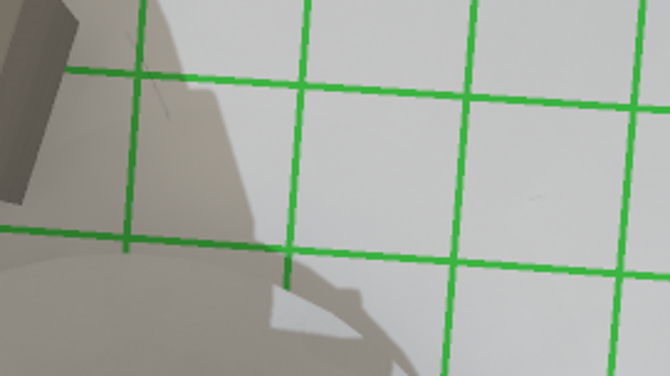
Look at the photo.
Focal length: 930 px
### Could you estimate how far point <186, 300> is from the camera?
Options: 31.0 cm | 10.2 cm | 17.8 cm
17.8 cm

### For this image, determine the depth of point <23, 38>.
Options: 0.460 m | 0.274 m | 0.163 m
0.163 m

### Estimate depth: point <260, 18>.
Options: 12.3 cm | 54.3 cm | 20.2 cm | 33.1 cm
20.2 cm

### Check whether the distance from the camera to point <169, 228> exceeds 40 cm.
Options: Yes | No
No

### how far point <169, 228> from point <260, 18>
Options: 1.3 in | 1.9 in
1.9 in

